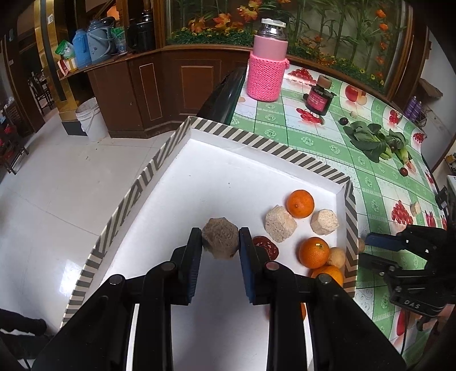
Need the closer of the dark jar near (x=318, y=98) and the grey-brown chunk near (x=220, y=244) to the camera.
the grey-brown chunk
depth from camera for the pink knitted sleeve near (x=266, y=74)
28.9 cm
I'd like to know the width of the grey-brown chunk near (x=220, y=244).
2.3 cm
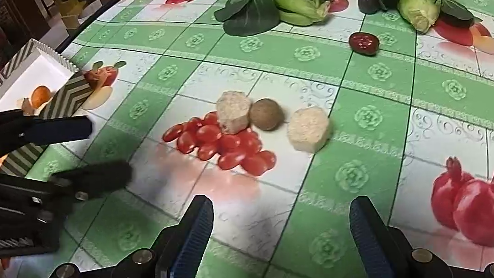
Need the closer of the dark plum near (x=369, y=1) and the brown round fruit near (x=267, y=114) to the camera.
the brown round fruit
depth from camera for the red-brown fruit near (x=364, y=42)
23.0 cm
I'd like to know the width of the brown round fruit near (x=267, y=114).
2.5 cm
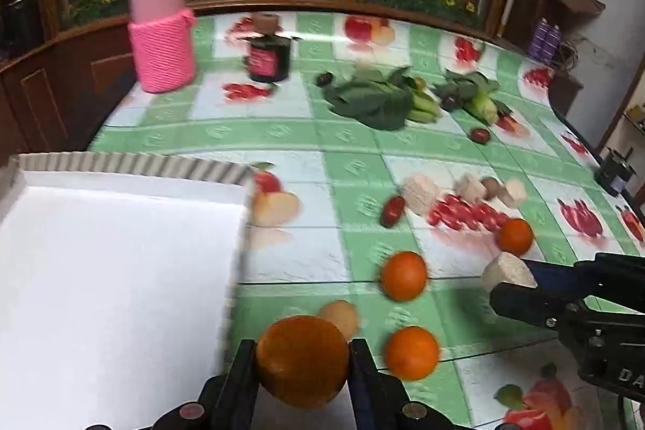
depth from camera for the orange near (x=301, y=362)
10.1 cm
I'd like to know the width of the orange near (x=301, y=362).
3.0 cm
